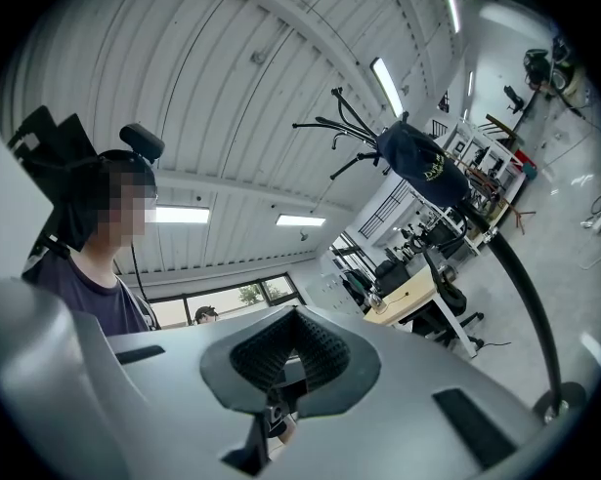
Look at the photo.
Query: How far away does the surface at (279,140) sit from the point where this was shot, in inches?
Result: Approximately 62.6in.
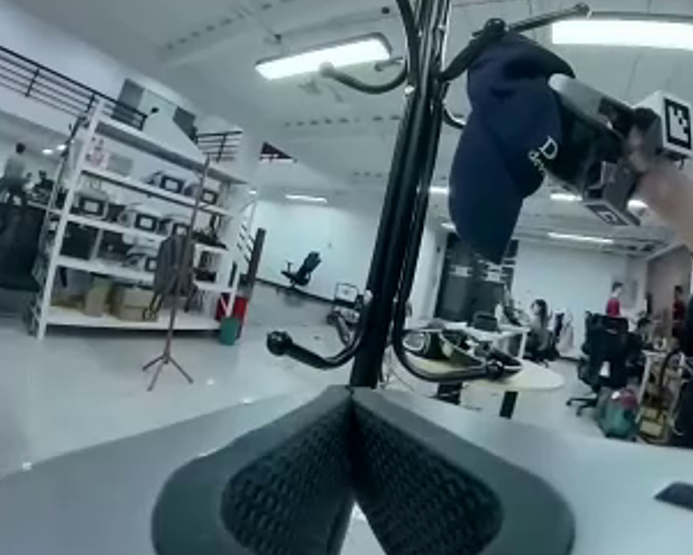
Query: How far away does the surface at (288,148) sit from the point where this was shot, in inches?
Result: Approximately 167.5in.
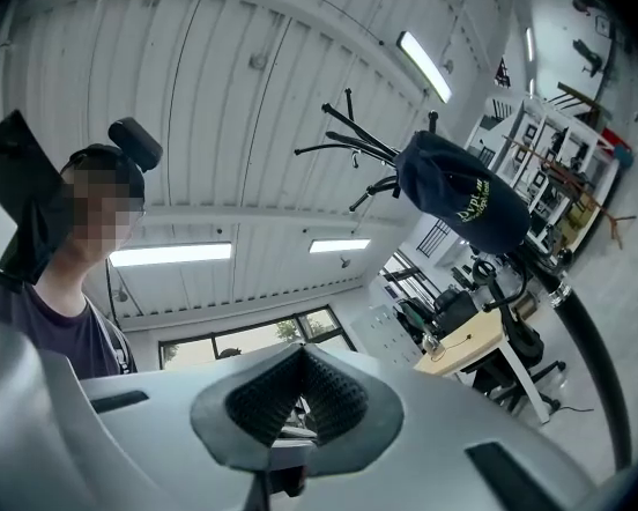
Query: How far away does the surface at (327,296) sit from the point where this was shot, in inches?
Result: Approximately 160.0in.
